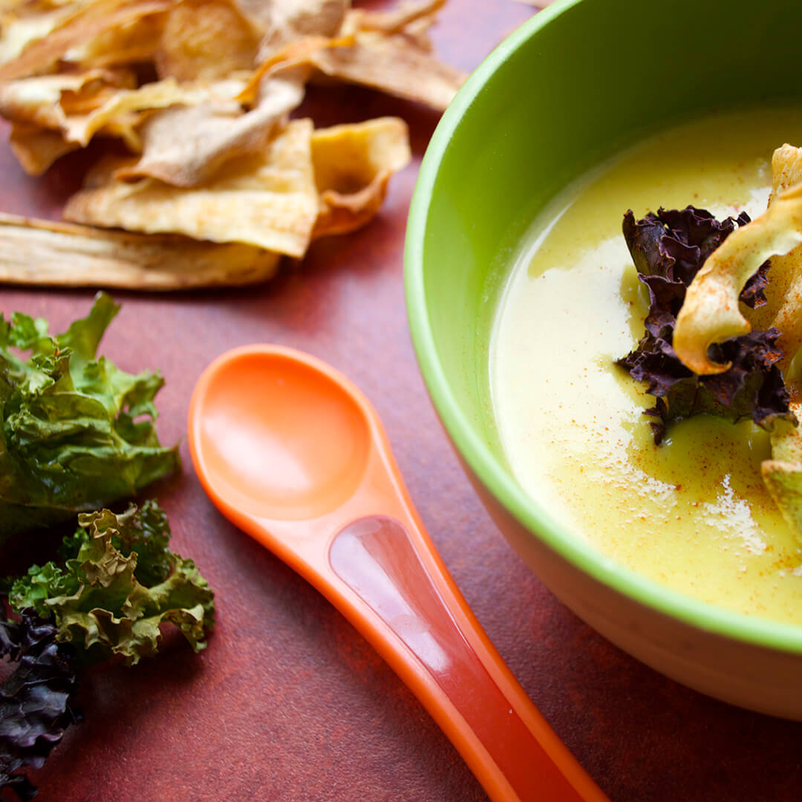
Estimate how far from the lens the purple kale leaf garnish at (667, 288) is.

About 21.7 cm.

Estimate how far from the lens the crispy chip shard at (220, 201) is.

About 27.6 cm.

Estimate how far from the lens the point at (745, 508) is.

About 20.9 cm.

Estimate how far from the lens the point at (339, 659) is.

About 23.5 cm.

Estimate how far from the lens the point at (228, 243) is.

About 27.8 cm.

